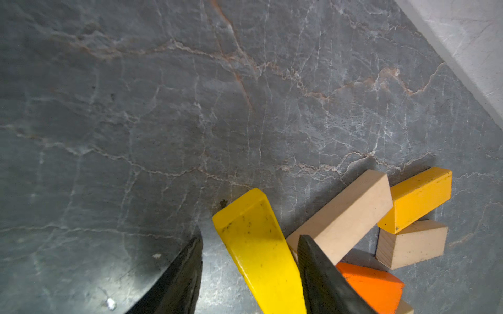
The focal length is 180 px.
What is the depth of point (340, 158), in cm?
13.0
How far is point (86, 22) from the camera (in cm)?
6.9
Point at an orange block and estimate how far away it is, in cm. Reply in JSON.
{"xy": [380, 288], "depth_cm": 14.4}
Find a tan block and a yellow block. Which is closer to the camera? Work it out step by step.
Tan block: pixel (343, 221), depth ≈ 11.7 cm
Yellow block: pixel (423, 192), depth ≈ 15.3 cm
Compare the depths: 11.7 < 15.3
Answer: tan block
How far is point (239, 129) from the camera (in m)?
0.10
